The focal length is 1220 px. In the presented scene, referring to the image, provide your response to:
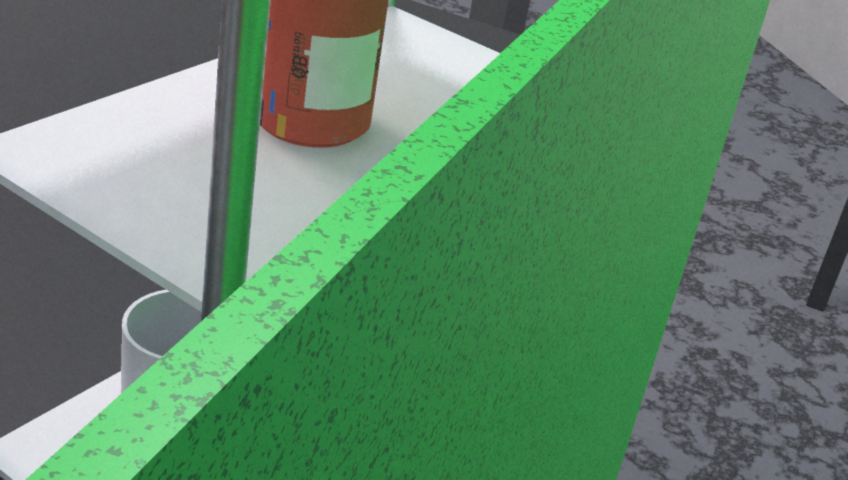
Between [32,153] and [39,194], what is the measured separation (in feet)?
0.153

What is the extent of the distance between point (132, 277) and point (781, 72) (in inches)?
130.02

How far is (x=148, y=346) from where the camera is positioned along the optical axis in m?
0.916

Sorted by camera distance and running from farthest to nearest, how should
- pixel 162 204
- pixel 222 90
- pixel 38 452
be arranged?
pixel 38 452 > pixel 162 204 > pixel 222 90

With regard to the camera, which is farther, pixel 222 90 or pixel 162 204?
pixel 162 204

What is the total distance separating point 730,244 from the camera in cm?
299.7

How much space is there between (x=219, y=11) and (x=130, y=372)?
79.4cm

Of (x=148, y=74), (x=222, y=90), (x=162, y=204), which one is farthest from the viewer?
(x=148, y=74)

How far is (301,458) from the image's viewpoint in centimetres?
40.5

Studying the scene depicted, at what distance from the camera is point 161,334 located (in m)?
0.918

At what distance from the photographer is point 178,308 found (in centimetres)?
91.1

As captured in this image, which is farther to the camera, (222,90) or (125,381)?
(125,381)

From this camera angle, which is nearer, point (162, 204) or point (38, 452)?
point (162, 204)

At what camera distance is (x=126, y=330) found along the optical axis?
2.804 ft

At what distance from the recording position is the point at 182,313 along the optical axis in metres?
0.914

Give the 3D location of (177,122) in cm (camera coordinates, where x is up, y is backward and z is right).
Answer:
(7.5, -78.3, -15.8)

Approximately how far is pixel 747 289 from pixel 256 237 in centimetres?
231.2

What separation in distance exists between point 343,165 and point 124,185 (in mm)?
137

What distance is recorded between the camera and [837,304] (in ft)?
9.315

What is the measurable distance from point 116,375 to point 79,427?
6.3cm

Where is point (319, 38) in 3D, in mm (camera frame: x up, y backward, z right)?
(121, -735, -63)

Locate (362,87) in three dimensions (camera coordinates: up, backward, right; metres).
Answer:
(0.096, -0.768, -0.039)

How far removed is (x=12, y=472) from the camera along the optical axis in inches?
32.83
